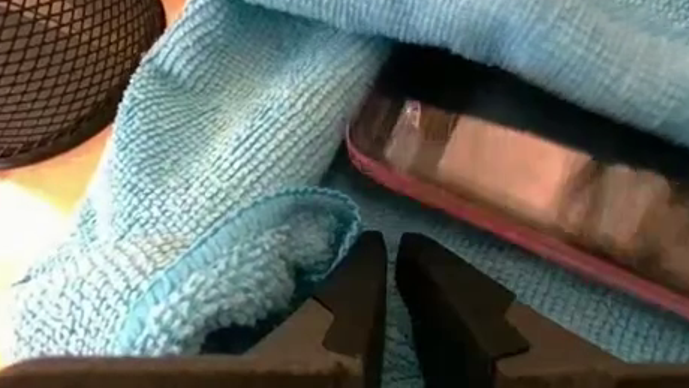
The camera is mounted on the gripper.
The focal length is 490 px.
Can you measure the pink-edged phone seen at (574,202) to the spot at (421,107)? In cm, please.
4 cm.
Length of the straight line joining the spot at (234,80) and the spot at (493,26)? In cm, please.
6 cm.
Checking: how far is the pink-edged phone seen at (574,202) from my camera right now? In cm, please.
11 cm.
Tell me how far into the scene the spot at (234,80) sits, measured from the camera. In cm, please.
11 cm.
Compute the depth of the spot at (493,26) in camera coordinates. In cm, please.
10 cm.
At what distance from the camera does the spot at (601,247) appear? In cm, please.
10 cm.
how far the spot at (436,267) from the spot at (297,201)
In cm, please.
3 cm.
What's the camera's distance to the spot at (297,201)? In cm, please.
10 cm.
